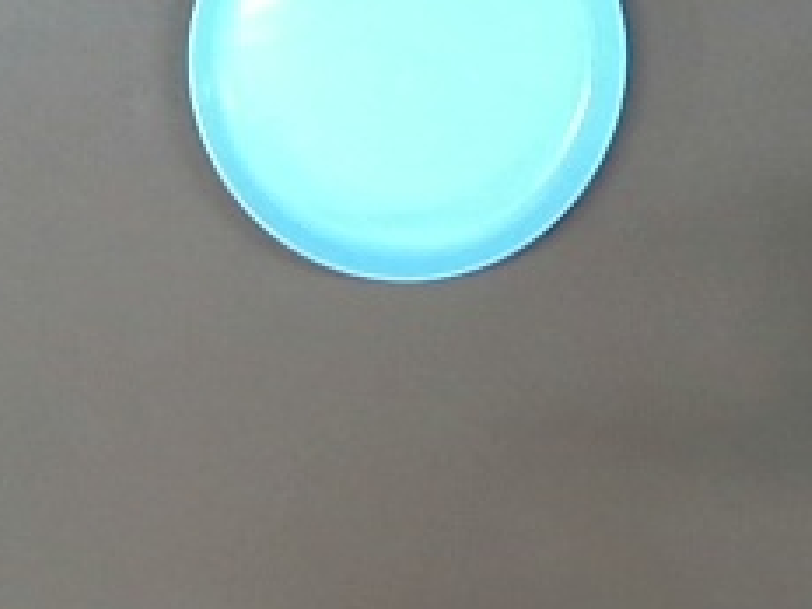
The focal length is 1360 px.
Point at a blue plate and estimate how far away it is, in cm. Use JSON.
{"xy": [407, 54], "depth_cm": 58.6}
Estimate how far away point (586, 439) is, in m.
0.63
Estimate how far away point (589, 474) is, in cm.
63.1
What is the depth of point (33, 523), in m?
0.65
